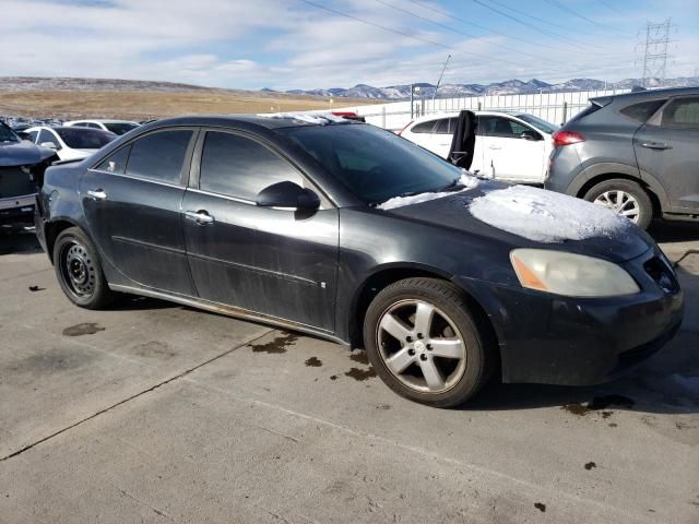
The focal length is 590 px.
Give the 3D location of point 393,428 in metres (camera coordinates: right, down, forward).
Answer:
(0.22, 0.81, 2.91)

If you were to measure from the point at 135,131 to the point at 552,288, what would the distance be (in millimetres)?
3128

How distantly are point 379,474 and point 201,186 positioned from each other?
215 centimetres

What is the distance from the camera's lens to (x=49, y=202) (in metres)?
4.71

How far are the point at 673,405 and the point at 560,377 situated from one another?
70cm

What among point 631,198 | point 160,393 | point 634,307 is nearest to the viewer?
point 634,307

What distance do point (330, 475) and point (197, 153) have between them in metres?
2.28

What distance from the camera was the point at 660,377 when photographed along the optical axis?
10.9ft

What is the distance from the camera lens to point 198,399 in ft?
10.7

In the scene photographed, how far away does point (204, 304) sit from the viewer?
391cm

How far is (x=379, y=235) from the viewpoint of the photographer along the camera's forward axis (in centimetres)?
311

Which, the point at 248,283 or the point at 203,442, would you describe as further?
the point at 248,283

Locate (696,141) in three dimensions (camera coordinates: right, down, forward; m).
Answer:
(3.38, -1.18, 5.80)

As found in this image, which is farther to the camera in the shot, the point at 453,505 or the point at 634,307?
the point at 634,307

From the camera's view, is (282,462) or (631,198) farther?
(631,198)

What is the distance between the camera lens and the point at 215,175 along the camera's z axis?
148 inches

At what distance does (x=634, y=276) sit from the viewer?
9.47ft

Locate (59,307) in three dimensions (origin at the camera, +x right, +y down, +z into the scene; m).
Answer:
(-2.37, 0.37, 4.87)

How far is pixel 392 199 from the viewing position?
341cm

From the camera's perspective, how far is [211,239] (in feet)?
12.1

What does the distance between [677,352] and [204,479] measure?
2862mm

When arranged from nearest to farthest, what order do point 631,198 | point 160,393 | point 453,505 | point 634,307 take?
point 453,505
point 634,307
point 160,393
point 631,198

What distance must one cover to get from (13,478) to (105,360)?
1.23m
